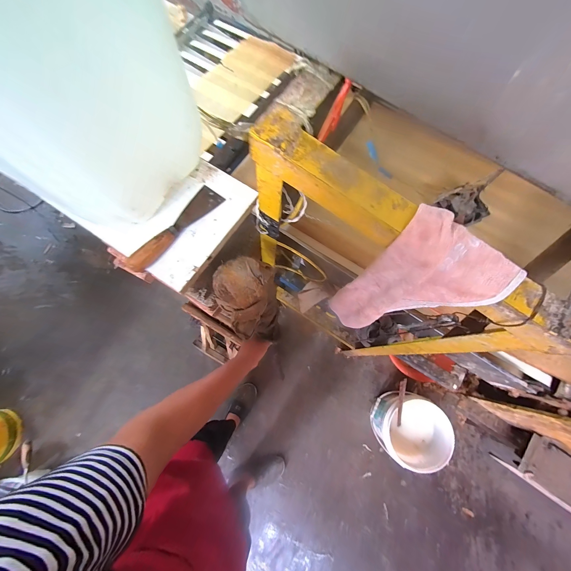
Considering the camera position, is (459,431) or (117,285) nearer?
(459,431)

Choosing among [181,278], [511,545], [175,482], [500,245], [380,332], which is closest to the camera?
[181,278]

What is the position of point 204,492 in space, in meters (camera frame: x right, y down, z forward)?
(-0.184, 0.468, 0.558)

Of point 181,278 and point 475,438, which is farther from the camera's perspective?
point 475,438

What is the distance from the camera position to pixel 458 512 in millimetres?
1091

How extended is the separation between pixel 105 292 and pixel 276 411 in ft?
3.614

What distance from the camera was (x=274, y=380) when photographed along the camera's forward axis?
4.030 ft

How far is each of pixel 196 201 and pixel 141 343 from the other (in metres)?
1.167

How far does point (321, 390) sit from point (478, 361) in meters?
0.725

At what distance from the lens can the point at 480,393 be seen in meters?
1.168

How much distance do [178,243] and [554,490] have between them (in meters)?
1.321

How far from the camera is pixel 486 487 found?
1111 mm

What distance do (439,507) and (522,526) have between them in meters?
0.363

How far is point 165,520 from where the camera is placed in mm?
427

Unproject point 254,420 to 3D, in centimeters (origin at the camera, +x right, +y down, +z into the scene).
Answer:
(-14.7, 64.3, 117.6)

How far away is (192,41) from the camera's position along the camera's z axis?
110.1 cm

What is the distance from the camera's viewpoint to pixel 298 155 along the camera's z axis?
0.872 feet

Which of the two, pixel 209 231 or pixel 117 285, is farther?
pixel 117 285

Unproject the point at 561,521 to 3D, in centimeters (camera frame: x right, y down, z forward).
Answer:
(120.2, 102.6, 107.5)

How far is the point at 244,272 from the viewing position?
1.321 ft

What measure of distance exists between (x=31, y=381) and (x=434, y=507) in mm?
2036

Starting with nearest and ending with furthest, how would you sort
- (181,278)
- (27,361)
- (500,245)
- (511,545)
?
1. (181,278)
2. (500,245)
3. (511,545)
4. (27,361)

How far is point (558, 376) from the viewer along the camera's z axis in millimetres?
680
